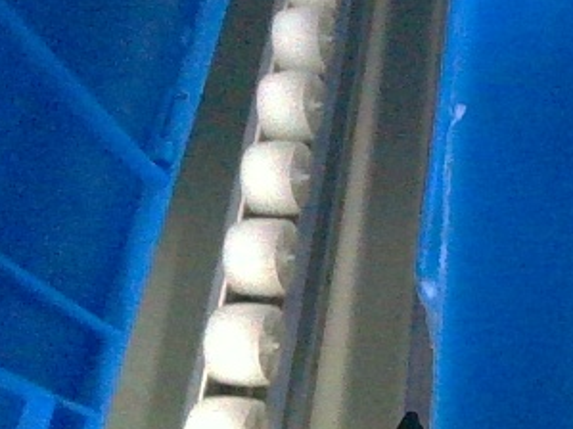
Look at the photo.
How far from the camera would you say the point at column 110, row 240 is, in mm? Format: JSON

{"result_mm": 286}

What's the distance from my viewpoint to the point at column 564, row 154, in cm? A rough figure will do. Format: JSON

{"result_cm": 8}

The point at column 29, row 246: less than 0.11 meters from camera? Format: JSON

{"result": false}

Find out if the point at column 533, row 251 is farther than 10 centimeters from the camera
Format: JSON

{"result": false}

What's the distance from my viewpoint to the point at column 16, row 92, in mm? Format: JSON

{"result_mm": 232}

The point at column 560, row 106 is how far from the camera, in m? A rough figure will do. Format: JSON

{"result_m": 0.08}

